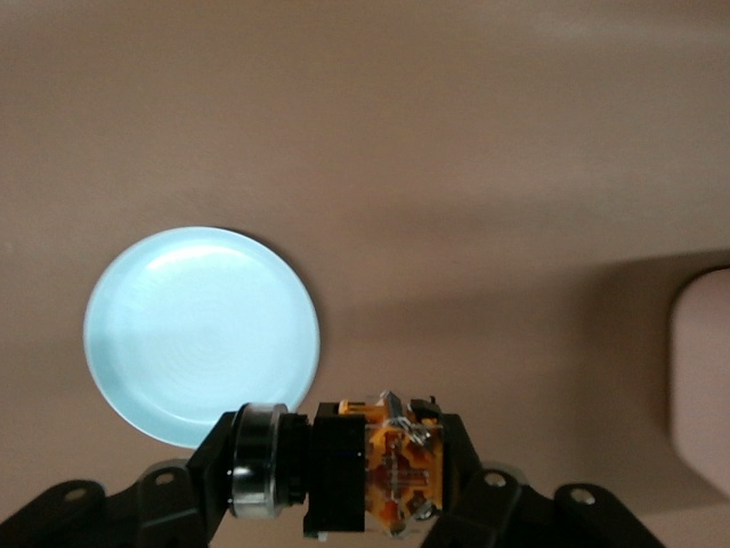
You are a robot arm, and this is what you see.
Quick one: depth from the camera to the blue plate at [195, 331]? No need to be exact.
369 mm.

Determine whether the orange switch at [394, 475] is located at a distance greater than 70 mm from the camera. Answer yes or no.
Yes.

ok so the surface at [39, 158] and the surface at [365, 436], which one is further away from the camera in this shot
The surface at [39, 158].

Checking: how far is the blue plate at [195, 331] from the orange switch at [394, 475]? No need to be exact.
281 mm.

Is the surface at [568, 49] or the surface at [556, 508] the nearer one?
The surface at [556, 508].

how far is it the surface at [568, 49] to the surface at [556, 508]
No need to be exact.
389 mm.

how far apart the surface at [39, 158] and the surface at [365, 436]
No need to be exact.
364 mm.

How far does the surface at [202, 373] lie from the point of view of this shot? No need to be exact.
374 mm.

